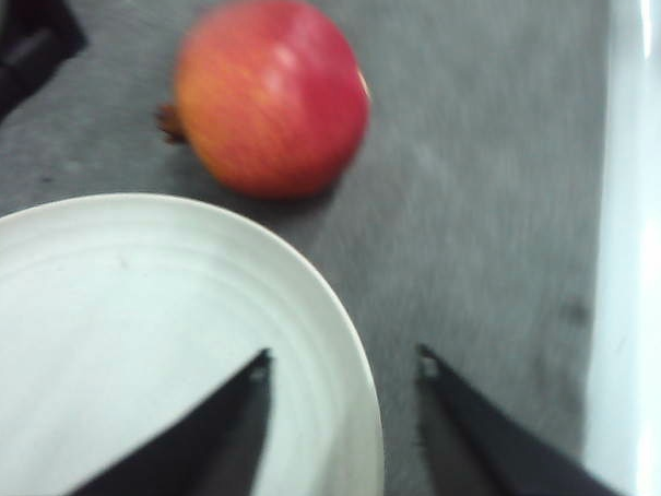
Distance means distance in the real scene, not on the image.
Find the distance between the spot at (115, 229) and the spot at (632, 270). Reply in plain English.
distance from the spot at (115, 229) to the spot at (632, 270) is roughly 21.5 cm
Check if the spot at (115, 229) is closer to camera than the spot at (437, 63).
Yes
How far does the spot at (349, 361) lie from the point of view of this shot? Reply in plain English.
The spot at (349, 361) sits 16.6 cm from the camera.
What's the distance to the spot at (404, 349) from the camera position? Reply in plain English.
The camera is separated from the spot at (404, 349) by 18.9 cm.
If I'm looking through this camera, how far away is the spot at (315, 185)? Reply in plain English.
The distance between the camera and the spot at (315, 185) comes out to 20.9 cm.
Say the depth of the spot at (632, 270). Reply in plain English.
The distance between the lens and the spot at (632, 270) is 20.2 cm.
